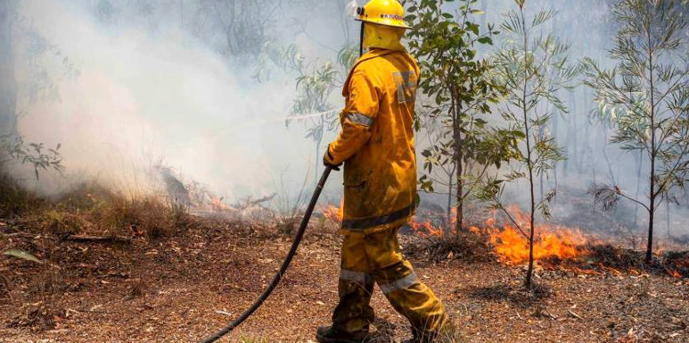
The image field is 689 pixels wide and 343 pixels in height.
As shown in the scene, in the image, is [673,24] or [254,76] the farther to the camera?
[254,76]

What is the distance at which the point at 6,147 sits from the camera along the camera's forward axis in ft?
25.2

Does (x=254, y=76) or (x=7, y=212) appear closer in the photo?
(x=7, y=212)

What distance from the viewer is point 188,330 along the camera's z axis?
4.34 metres

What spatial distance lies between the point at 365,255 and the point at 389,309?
1.05m

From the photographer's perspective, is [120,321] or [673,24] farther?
[673,24]

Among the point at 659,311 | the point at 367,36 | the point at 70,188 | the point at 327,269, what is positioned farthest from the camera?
the point at 70,188

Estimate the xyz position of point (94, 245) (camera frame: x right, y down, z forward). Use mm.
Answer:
(-2149, 631, 5862)

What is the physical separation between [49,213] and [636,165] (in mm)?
14481

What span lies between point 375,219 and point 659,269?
3.52 meters

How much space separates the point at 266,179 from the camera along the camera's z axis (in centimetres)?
1164

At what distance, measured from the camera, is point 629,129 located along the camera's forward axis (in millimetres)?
6293

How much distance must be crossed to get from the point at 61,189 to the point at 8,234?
4.80 feet

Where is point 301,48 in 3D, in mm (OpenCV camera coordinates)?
(-854, -2448, 13589)

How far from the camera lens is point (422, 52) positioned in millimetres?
6043

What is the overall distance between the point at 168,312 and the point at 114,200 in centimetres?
236

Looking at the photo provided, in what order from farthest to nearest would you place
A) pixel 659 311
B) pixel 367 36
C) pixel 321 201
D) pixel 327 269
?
pixel 321 201, pixel 327 269, pixel 659 311, pixel 367 36

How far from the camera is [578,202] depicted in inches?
542

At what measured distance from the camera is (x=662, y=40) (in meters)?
6.46

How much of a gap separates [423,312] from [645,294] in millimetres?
2250

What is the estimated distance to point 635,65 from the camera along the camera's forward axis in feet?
20.8

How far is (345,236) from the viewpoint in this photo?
4.03 meters

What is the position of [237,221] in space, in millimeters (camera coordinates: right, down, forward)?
(-1108, 513, 7061)
